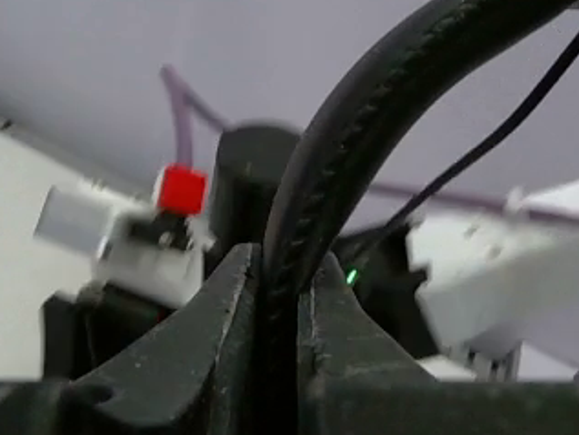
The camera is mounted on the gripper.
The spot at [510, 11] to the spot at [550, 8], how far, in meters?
0.009 m
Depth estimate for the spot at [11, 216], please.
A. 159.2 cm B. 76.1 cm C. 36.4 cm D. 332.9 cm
B
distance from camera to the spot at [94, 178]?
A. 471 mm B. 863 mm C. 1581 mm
B
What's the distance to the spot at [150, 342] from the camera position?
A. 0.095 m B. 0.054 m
A
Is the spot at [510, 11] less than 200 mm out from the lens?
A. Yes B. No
A
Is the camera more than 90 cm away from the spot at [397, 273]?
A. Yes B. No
B
